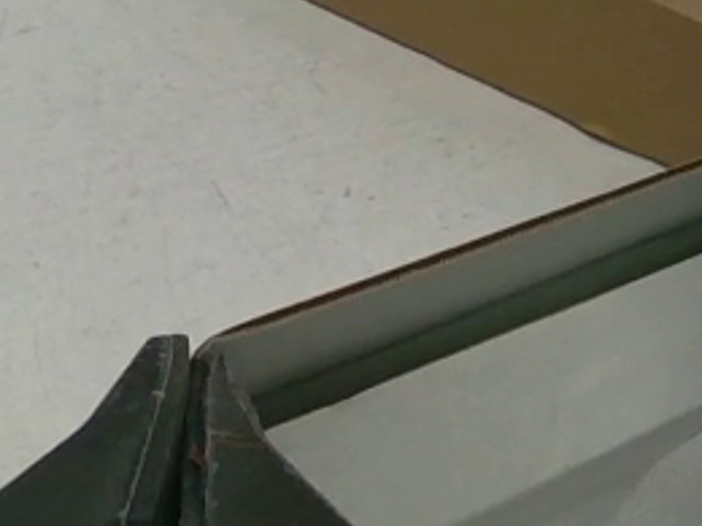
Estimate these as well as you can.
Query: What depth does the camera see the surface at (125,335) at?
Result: I'd say 25.8 cm.
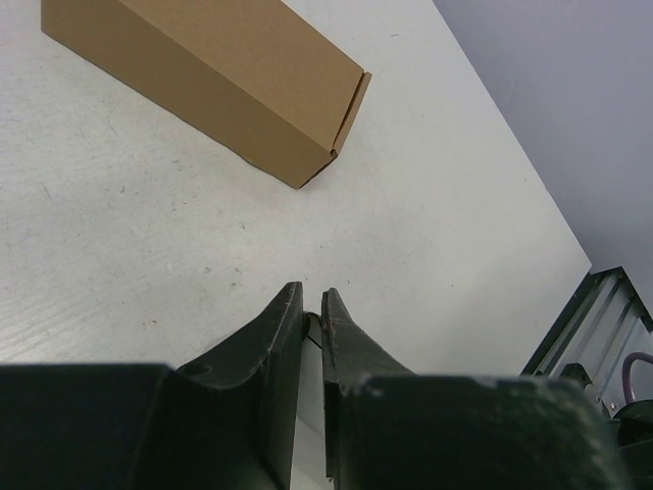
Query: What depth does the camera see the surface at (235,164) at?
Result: I'd say 26.7 cm.
